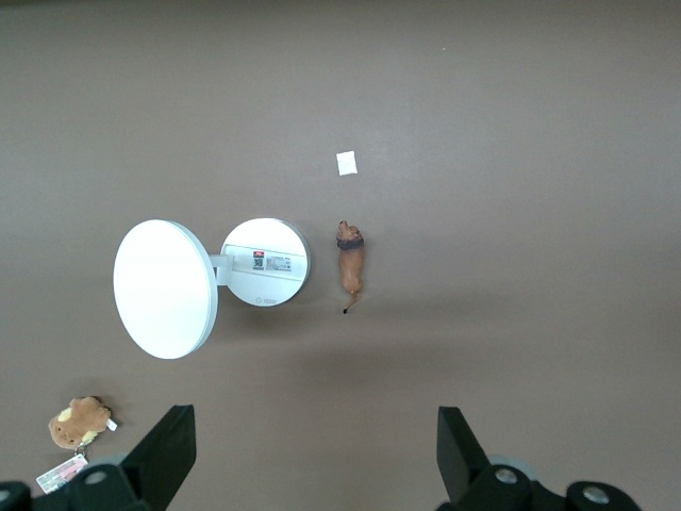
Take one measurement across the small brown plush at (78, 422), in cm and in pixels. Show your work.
True size: about 5.8 cm
Edge pixels: (66, 409), (93, 438)
Size in the image = sqrt((93 - 66)^2 + (438 - 409)^2) = 40 px
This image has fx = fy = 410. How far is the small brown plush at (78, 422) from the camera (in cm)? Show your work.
Depth = focal length * true size / size in the image = 410 * 5.8 / 40 = 59.5 cm
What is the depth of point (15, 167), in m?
0.585
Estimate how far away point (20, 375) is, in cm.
61.6
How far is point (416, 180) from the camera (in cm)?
55.4
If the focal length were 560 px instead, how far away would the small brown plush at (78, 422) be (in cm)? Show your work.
Depth = focal length * true size / size in the image = 560 * 5.8 / 40 = 81.2 cm
